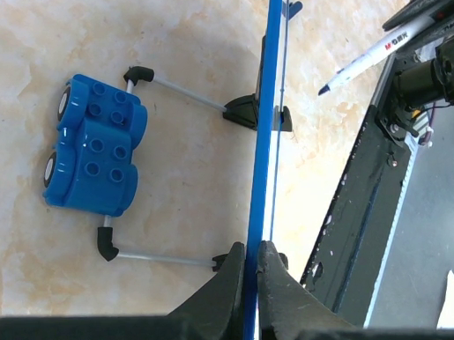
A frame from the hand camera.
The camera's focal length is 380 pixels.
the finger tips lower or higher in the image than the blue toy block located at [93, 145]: Lower.
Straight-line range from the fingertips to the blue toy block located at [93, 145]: 15.4 centimeters.
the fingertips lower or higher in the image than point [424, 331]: Higher.
